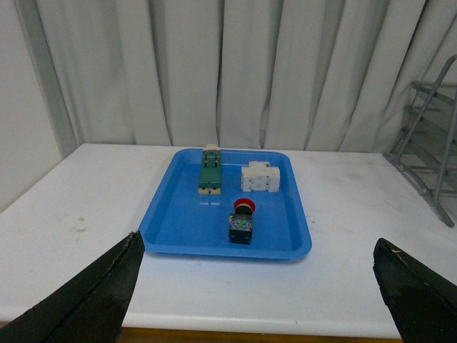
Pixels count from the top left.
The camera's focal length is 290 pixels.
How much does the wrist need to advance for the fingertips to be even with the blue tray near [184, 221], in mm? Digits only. 313
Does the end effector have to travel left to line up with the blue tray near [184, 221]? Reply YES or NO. YES
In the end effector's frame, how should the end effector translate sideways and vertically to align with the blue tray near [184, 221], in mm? left: 84 / down: 249
